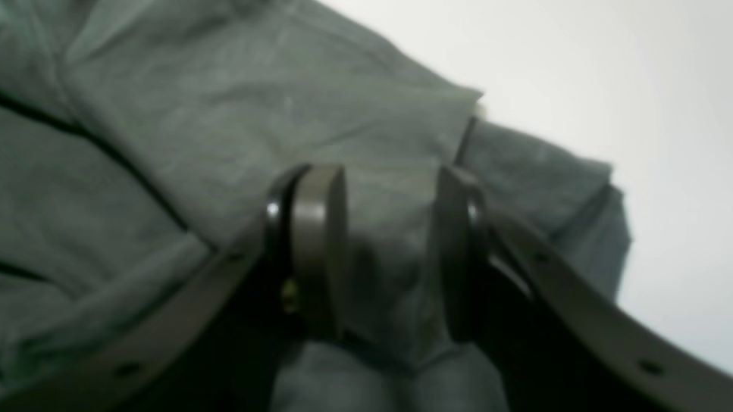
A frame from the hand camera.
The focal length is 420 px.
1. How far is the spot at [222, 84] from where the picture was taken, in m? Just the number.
0.183
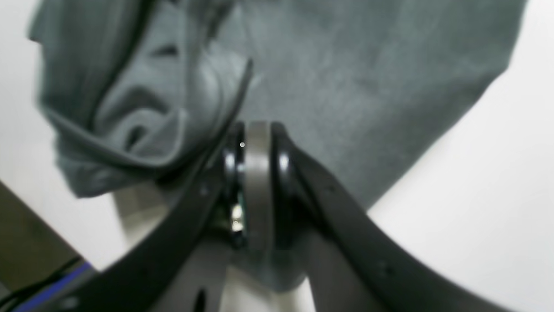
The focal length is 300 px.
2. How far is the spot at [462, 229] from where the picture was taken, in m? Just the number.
0.181
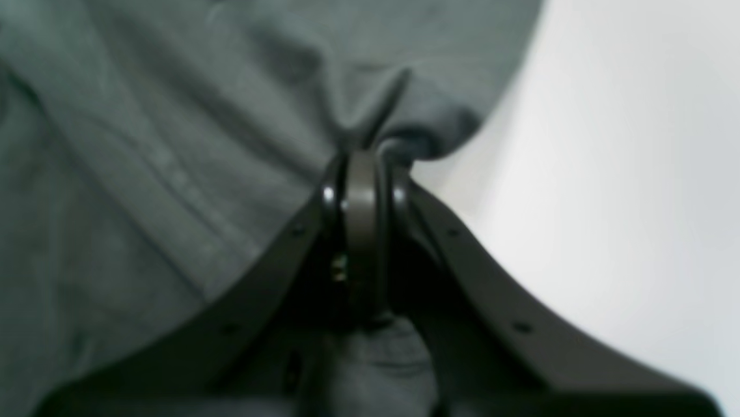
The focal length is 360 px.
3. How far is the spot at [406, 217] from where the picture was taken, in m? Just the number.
0.092
